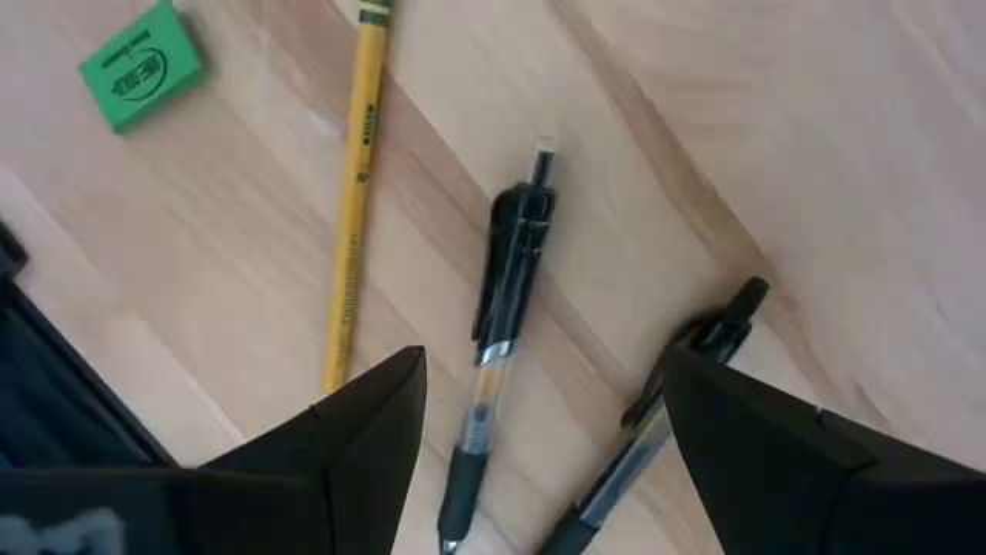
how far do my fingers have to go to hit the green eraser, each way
The fingertips need to go 4.5 inches left, 2.5 inches up and 2.5 inches forward.

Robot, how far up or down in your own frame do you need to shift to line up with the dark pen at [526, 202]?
Move 1.2 inches up.

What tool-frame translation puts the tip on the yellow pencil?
Shift 2.1 inches left, 0.9 inches up and 1.8 inches forward.

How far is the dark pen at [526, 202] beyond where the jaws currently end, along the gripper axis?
Estimated 1.2 inches.

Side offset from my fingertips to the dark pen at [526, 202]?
Roughly 0.1 inches left.

